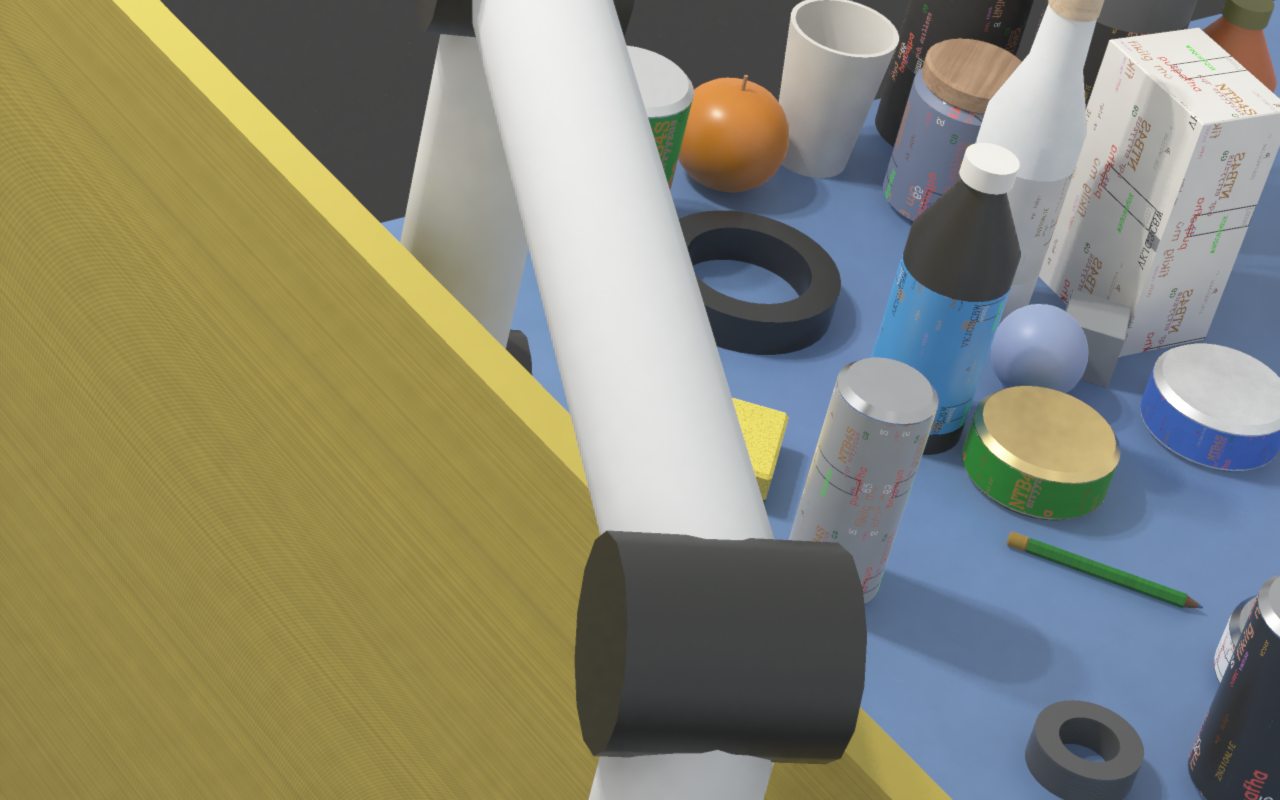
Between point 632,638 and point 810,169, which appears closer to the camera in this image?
point 632,638

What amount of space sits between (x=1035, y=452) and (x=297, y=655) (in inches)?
19.88

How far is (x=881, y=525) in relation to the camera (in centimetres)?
158.8

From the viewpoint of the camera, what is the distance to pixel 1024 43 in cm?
354.1

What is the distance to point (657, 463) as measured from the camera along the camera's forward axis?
39.73 inches

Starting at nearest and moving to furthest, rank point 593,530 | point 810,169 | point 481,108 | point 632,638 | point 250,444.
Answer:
point 632,638 → point 593,530 → point 481,108 → point 250,444 → point 810,169

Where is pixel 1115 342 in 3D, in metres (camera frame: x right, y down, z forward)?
(0.280, -0.034, 1.817)

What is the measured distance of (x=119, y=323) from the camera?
4.732ft

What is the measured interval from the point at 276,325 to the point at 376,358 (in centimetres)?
7.8

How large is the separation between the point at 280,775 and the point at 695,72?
200.4 cm

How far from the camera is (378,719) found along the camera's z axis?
1.338 m

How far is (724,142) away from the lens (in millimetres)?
1879

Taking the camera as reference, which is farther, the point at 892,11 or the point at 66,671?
the point at 892,11

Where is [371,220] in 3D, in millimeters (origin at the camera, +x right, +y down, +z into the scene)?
(-111, -74, 1276)

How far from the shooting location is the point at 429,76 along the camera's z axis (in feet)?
10.596

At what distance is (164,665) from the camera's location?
4.899 ft

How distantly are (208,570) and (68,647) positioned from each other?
179 mm
